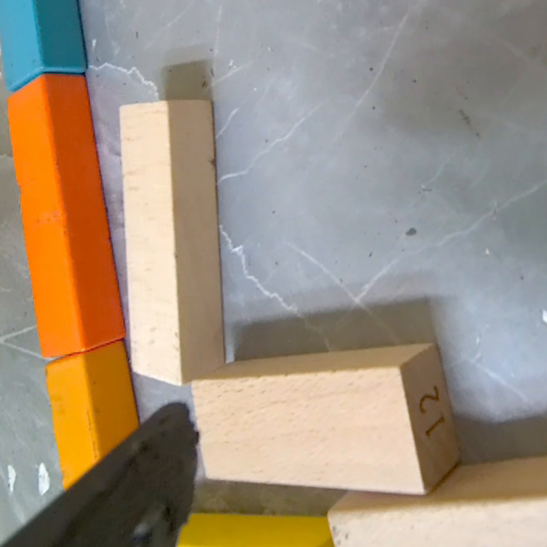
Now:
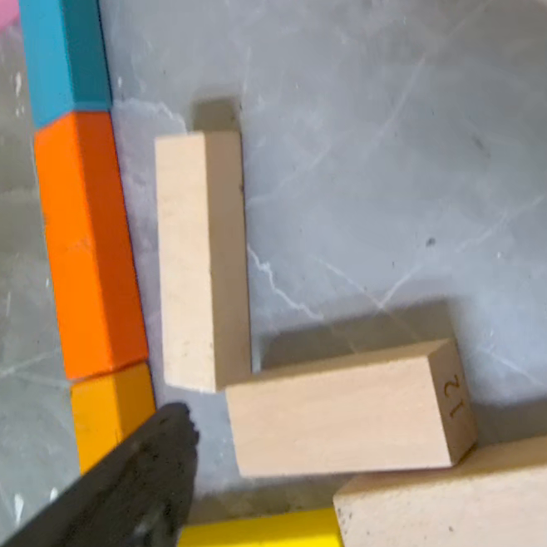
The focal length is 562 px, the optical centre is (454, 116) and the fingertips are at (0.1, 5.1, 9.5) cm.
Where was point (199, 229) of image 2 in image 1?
[164, 206]
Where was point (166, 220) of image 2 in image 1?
[132, 195]
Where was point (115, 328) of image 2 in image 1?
[88, 307]
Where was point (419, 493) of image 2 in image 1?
[424, 516]
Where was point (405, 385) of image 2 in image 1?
[375, 397]
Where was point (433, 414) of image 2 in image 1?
[405, 432]
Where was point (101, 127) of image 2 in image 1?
[74, 92]
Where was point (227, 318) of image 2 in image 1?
[195, 305]
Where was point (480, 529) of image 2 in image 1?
out of view
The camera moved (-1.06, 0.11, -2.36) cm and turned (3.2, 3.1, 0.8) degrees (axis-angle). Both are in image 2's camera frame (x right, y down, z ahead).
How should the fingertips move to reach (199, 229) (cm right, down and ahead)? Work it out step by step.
Match in image 1: (164, 206)
Lens distortion: small
With the camera's turn undone = (164, 206) rotated by (-3.2, -3.1, -0.8) degrees = (122, 246)
Shift in x = 122 - 199 = -77 px
Pixels from centre = 122 - 454 = -332 px
Depth = (focal length * move right - pixels from centre * move ahead) / shift = (562 * (-1.06) - (-332) * (-2.36)) / (-77) = (-595.72 - 783.52) / (-77) = -1379.24 / (-77) = 17.9 cm
Right of the camera: about -8.1 cm
Down from the camera: about 3.4 cm
Offset = (right, down, depth) - fingertips = (-8.1, 3.4, 17.9) - (0.1, 5.1, 9.5) = (-8.2, -1.7, 8.4) cm
Between the fingers? no
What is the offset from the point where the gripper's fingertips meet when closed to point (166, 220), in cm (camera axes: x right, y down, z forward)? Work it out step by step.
Match in image 1: (132, 195)
Lens distortion: small
With the camera's turn undone = (132, 195) rotated by (-3.2, -3.1, -0.8) degrees = (88, 235)
Shift in x = 88 - 166 = -78 px
Pixels from centre = 88 - 454 = -366 px
Depth = (focal length * move right - pixels from centre * move ahead) / shift = (562 * (-1.06) - (-366) * (-2.36)) / (-78) = (-595.72 - 863.76) / (-78) = -1459.48 / (-78) = 18.7 cm
Right of the camera: about -9.6 cm
Down from the camera: about 3.2 cm
Offset = (right, down, depth) - fingertips = (-9.6, 3.2, 18.7) - (0.1, 5.1, 9.5) = (-9.7, -1.9, 9.2) cm
Between the fingers? no
